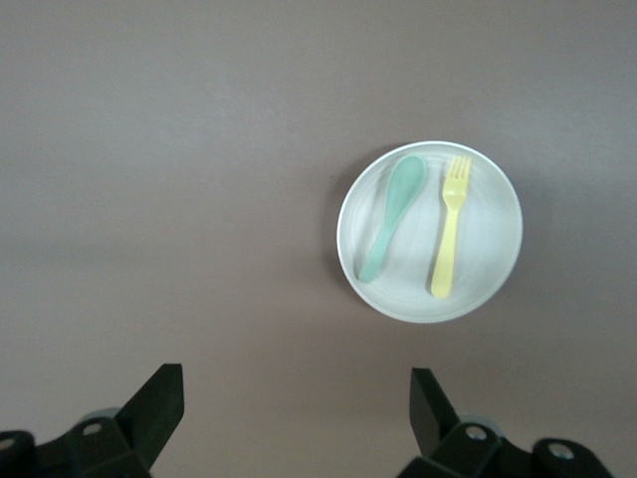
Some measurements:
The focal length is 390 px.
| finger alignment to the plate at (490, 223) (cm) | right 20 / up 6 |
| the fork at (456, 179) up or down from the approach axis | up |
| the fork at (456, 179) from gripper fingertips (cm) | 33 |
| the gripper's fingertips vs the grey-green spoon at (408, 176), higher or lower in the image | lower |
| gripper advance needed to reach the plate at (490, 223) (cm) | 28 |
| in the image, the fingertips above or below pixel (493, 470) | above |
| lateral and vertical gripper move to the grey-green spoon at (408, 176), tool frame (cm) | right 10 / up 11 |
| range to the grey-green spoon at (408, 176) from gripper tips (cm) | 30 |
